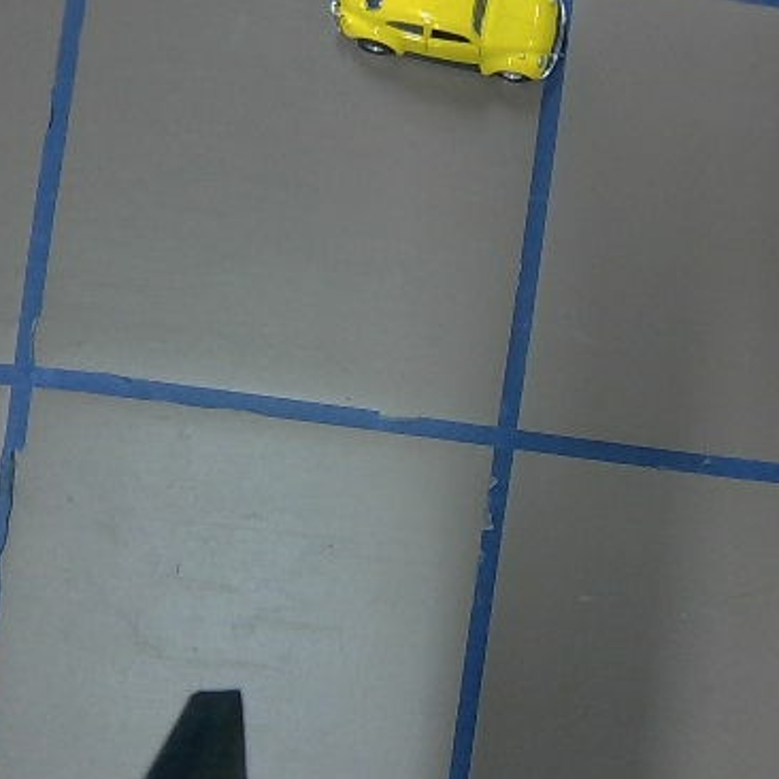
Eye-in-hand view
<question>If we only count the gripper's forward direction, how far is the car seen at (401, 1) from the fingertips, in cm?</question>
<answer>31.9 cm</answer>
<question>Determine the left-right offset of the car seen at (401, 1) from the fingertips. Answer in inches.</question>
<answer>left: 1.7 in</answer>
